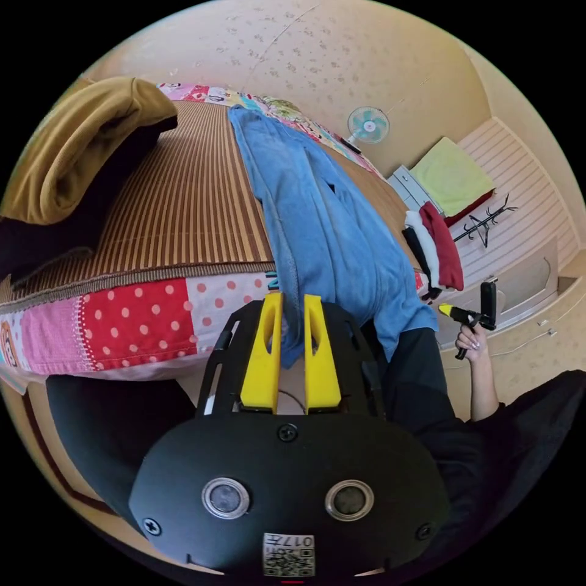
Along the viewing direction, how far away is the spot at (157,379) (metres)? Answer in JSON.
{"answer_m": 0.175}

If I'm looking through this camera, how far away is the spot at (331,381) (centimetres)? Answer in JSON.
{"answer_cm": 6.8}

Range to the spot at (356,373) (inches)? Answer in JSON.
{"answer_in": 2.8}

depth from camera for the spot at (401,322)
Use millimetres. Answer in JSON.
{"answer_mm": 392}

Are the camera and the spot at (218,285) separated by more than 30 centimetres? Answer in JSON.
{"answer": false}

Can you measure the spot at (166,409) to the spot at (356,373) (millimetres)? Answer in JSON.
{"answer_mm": 275}

